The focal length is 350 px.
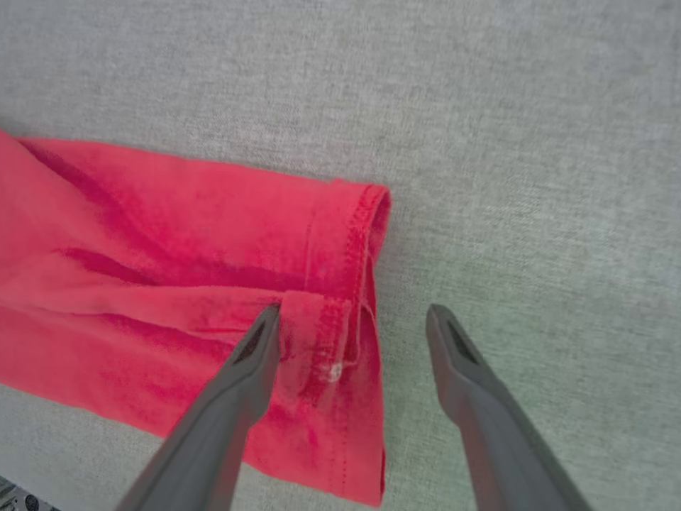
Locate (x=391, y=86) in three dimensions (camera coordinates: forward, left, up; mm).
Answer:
(131, -19, 63)

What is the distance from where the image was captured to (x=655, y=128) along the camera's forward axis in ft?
0.374

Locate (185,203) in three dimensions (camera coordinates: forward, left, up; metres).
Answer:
(0.128, 0.056, 0.019)

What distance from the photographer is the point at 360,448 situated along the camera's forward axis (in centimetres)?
11.6

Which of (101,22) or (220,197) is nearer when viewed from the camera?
(220,197)

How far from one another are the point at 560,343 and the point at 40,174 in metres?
0.204

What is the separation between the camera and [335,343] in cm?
10.2

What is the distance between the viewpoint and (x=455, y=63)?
128 millimetres

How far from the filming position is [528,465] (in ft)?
0.197

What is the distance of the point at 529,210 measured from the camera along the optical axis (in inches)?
4.73

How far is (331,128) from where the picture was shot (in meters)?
0.135

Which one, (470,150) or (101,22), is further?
(101,22)

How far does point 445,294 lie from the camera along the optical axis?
12.5 cm

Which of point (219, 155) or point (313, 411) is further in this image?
point (219, 155)

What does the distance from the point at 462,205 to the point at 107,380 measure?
16.1 centimetres

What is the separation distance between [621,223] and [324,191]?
100mm

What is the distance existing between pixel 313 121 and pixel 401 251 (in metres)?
0.061

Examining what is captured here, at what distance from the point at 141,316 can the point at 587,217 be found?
0.157m

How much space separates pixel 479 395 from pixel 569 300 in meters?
0.065

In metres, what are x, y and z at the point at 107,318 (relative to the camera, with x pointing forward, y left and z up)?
(0.143, 0.094, -0.026)

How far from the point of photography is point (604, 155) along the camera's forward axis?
4.58 inches
